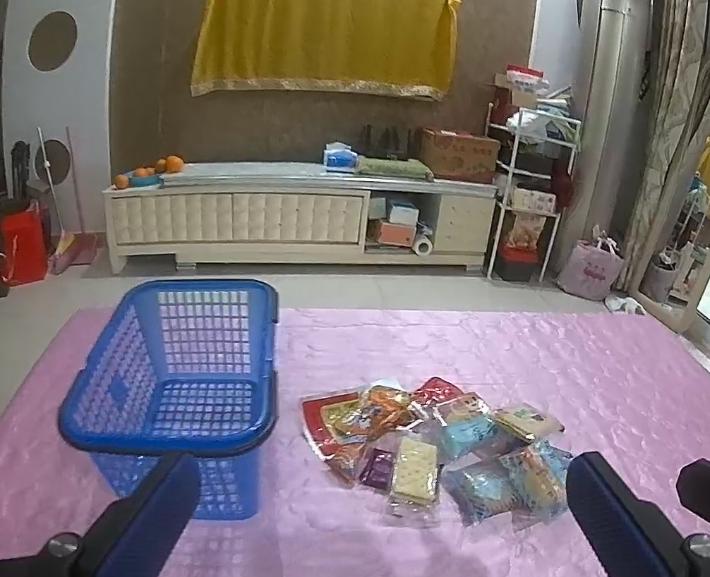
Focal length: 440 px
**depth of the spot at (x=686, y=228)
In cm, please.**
217.3

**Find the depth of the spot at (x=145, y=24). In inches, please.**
62.6

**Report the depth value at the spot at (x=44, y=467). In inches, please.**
13.8

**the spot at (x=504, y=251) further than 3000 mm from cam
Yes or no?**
no

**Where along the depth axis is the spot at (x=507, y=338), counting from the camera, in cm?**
67.8

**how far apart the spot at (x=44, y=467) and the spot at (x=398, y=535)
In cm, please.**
38.2

